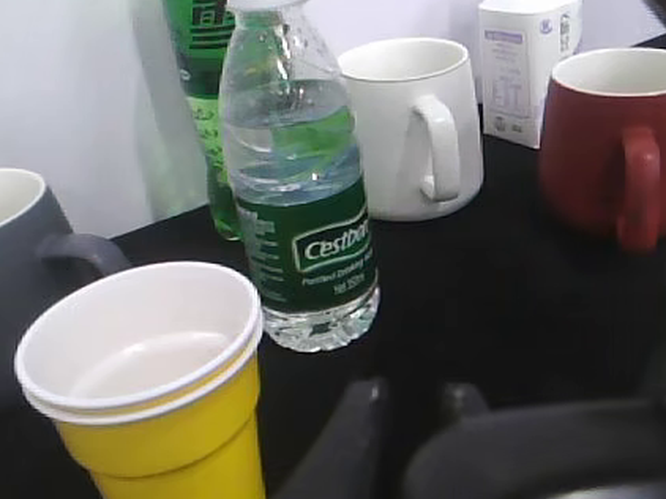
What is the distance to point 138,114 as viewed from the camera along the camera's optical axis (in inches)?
18.10

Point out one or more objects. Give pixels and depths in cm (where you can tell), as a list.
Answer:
- green soda bottle (198, 5): 37.4 cm
- water bottle (292, 163)
- yellow paper cup (150, 416): 21.8 cm
- red mug (624, 131): 36.5 cm
- white mug (411, 123): 42.3 cm
- small white bottle (529, 37): 49.6 cm

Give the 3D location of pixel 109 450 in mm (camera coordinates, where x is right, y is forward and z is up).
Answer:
(-62, 225, -56)

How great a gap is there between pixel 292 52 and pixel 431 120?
0.12m

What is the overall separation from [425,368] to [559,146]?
0.15 metres

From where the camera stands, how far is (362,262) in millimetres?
342

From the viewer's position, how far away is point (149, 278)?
0.27 metres

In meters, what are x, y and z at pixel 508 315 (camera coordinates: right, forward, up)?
(0.081, 0.354, -0.030)

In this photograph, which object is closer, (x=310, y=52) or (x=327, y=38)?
(x=310, y=52)

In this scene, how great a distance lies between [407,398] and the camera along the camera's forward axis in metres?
0.31

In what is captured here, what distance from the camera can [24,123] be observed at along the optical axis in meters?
0.43

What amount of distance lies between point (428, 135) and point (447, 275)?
0.08m

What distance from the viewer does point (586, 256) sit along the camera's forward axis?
38.8 centimetres

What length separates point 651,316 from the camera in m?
0.34

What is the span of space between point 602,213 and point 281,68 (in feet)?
0.61

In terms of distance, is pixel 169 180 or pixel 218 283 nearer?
pixel 218 283

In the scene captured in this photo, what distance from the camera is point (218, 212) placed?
17.62 inches

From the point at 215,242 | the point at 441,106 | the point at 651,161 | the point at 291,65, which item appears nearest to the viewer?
the point at 291,65
